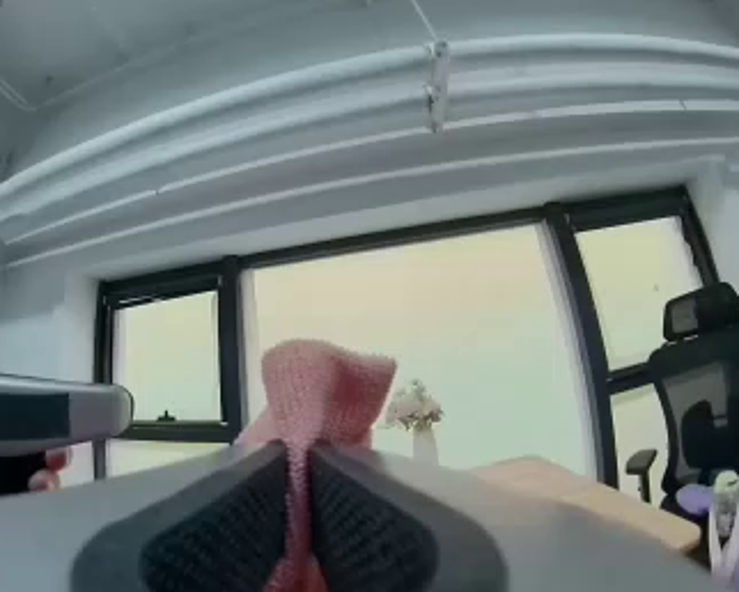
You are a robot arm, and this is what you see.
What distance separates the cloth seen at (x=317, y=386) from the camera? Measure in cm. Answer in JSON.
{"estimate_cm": 11.3}
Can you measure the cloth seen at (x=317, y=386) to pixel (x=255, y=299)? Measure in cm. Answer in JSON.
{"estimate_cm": 179.1}
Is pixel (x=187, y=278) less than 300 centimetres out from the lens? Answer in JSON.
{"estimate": true}
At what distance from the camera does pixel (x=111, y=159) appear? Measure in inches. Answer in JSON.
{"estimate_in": 42.1}
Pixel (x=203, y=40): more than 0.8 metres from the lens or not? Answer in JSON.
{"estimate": true}
